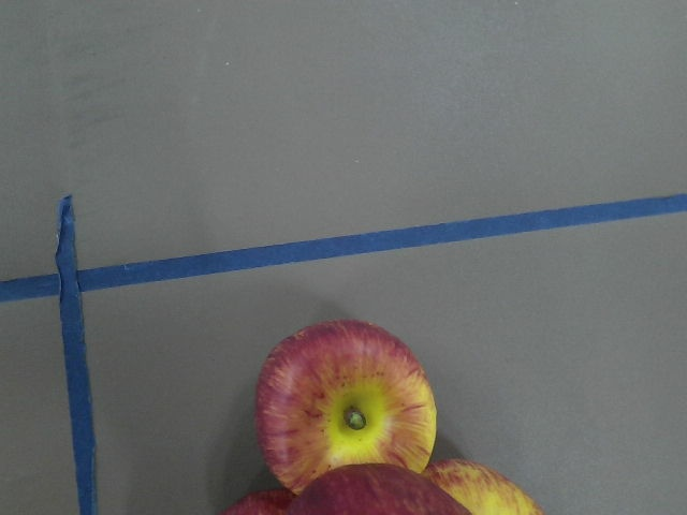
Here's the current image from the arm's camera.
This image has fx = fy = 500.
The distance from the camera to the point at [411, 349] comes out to 0.245 metres.
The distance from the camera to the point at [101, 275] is 0.233 metres.
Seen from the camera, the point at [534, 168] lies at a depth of 0.261 metres.
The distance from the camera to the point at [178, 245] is 0.238 metres.
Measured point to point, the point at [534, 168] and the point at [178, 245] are 0.184 metres apart.
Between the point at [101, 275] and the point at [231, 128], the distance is 0.093 metres.
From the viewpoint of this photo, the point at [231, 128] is 0.246 metres away.
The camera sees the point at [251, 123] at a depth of 0.247 metres.
